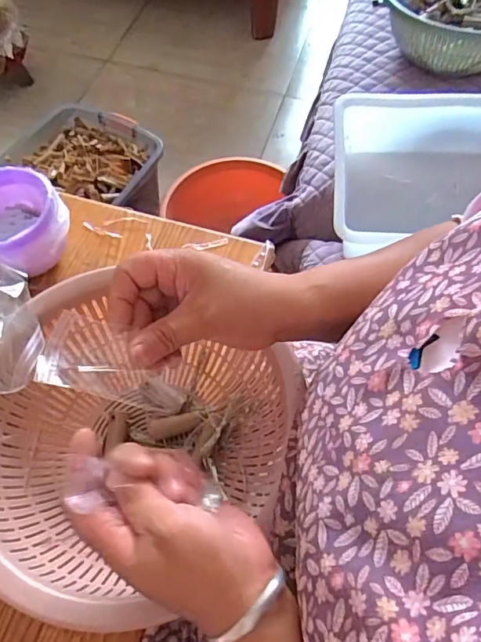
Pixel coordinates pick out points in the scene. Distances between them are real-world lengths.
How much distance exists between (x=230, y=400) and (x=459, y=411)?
29.5 cm

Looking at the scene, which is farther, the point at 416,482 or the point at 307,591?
the point at 307,591

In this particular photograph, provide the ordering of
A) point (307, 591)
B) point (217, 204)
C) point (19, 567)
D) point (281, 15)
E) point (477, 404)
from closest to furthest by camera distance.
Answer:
point (477, 404) → point (307, 591) → point (19, 567) → point (217, 204) → point (281, 15)

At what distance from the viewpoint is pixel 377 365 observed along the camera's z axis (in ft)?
0.922

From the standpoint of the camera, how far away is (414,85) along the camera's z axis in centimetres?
87.4

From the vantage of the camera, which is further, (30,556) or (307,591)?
(30,556)

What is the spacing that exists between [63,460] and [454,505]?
385 mm

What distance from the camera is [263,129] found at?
1.474 metres

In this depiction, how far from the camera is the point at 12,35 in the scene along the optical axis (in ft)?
4.442

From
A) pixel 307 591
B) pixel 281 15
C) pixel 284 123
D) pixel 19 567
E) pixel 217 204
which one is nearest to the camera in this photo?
pixel 307 591

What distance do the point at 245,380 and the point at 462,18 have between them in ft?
2.490

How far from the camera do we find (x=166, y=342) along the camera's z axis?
33.3cm

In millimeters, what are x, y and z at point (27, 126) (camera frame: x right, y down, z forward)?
(-664, -606, 1548)

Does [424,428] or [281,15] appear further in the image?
[281,15]

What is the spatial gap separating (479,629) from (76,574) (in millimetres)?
321

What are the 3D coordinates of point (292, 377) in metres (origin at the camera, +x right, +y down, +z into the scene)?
(0.044, 0.047, 0.416)

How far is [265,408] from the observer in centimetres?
46.6

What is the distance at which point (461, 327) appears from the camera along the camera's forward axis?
0.250m

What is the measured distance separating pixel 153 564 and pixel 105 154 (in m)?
1.016

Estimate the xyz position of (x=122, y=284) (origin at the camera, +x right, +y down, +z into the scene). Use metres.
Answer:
(-0.080, -0.025, 0.337)

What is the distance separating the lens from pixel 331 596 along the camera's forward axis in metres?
0.233

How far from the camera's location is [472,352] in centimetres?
23.3

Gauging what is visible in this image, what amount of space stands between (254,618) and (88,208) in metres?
0.521
